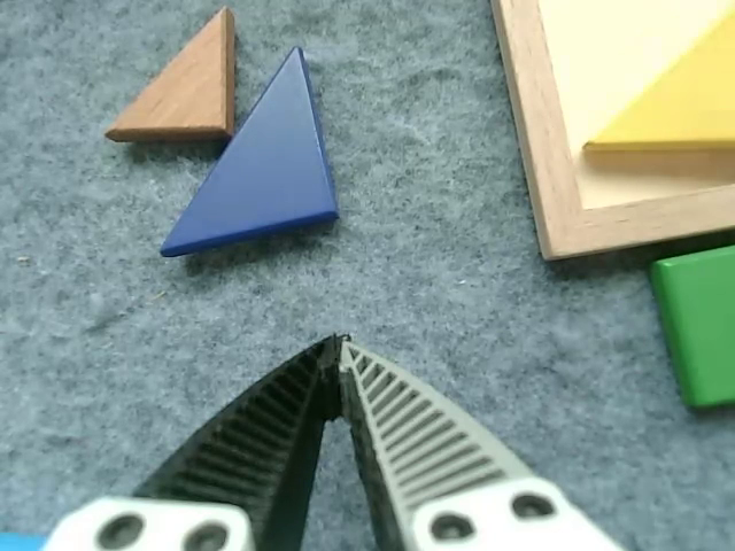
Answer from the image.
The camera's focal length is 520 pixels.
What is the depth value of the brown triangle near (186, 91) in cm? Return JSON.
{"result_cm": 13.7}

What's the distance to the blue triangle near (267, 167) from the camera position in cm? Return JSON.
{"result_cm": 13.4}

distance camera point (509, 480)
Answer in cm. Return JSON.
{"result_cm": 7.9}

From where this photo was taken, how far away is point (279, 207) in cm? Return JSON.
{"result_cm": 13.2}

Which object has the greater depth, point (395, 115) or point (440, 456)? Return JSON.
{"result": "point (395, 115)"}

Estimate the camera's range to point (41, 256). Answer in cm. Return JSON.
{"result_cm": 14.8}

